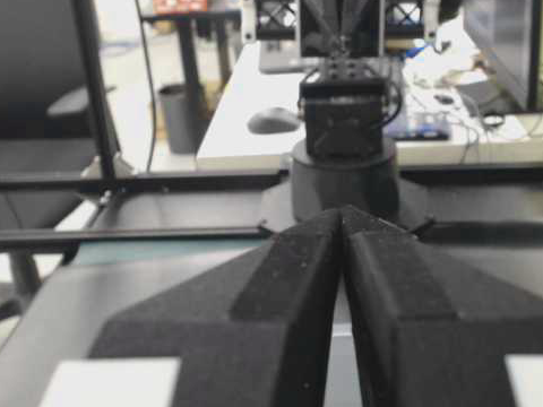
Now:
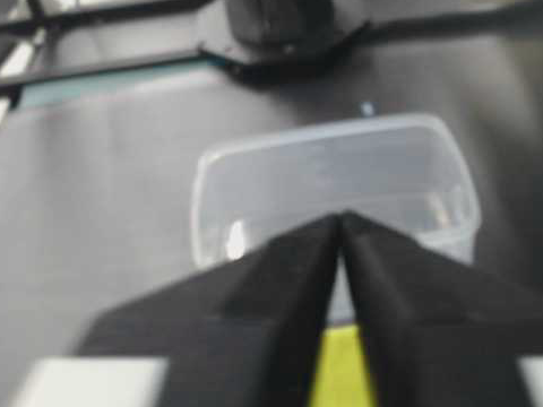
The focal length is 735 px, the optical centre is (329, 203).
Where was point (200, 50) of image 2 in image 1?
[261, 227]
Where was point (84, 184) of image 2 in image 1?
hidden
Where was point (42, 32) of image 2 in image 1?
[109, 193]
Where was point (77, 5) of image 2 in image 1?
[148, 171]
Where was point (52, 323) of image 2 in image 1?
out of view
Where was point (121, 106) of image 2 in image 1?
[174, 275]
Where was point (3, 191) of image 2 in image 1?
[39, 347]
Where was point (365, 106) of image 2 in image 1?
hidden
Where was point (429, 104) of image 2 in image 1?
hidden
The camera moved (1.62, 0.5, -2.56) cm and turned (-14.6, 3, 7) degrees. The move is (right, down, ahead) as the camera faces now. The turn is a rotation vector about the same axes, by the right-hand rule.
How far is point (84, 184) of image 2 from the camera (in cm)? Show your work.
Same point in image 1: hidden, so can't triangulate
Estimated depth ≈ 66.6 cm
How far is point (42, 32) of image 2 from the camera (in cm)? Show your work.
Same point in image 1: (109, 193)
Lens distortion: small
Corrected for the turn = (109, 193) rotated by (14.6, -3, -7) degrees = (47, 31)
Shift in x = 47 - 42 = 5 px, too small to triangulate
Estimated depth ≈ 94.9 cm
